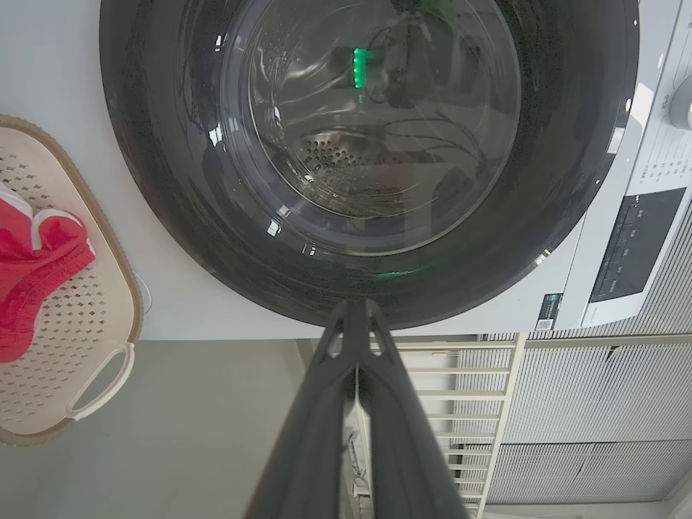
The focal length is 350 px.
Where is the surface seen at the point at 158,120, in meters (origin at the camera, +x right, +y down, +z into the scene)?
(-0.197, -0.147, 0.373)

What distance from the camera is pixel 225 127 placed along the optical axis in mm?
418

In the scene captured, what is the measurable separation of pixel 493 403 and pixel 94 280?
6.338ft

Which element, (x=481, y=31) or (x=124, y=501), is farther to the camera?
(x=124, y=501)

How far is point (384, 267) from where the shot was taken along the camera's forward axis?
0.47m

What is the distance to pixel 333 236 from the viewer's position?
0.48 m

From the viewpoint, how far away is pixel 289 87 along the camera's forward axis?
1.311ft

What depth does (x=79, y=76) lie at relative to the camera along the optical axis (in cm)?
40.0

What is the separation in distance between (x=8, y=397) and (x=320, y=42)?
54.0 cm

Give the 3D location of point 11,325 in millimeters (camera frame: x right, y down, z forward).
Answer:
(-352, 69, 359)

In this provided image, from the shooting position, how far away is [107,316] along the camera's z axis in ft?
1.60

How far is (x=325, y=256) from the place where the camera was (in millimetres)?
477

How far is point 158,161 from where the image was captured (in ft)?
1.26

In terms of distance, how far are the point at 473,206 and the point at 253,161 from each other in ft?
0.90

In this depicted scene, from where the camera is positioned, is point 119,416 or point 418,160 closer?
point 418,160

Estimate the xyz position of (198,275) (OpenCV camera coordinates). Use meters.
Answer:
(-0.203, 0.022, 0.486)

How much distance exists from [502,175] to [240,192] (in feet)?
1.02

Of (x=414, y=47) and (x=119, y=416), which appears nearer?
(x=414, y=47)

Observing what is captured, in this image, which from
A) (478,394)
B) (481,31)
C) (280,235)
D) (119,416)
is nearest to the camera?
(481,31)

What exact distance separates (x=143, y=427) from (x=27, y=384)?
404 mm

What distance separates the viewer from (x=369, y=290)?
45.7 centimetres

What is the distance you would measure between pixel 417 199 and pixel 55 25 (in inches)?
17.89

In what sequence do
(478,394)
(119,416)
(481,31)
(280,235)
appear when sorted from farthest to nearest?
(478,394)
(119,416)
(280,235)
(481,31)
